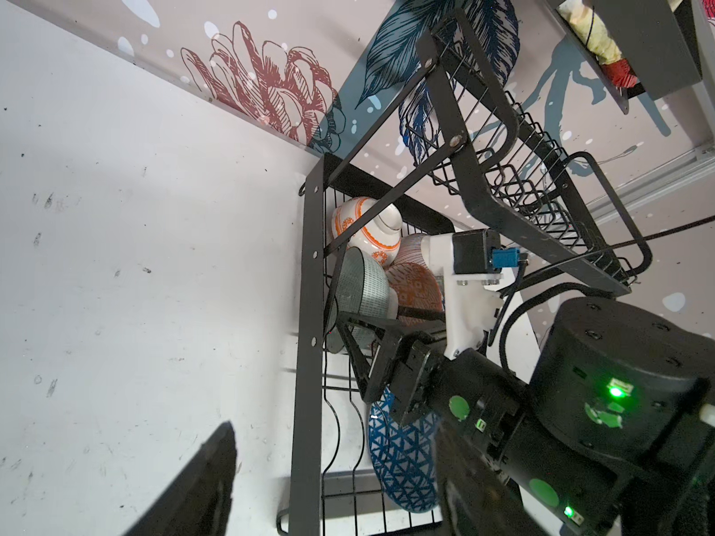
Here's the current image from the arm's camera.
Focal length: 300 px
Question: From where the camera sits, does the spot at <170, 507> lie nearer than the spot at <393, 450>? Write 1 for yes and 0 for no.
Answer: 1

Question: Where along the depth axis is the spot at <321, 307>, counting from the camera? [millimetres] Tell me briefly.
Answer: 303 mm, roughly.

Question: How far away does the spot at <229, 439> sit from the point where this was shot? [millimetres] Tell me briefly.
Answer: Maybe 86 mm.

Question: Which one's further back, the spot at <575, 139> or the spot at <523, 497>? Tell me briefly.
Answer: The spot at <575, 139>, it's more distant.

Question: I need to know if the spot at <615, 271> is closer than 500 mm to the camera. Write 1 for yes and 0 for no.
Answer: 1

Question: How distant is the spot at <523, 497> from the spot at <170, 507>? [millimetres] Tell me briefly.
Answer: About 235 mm apart.

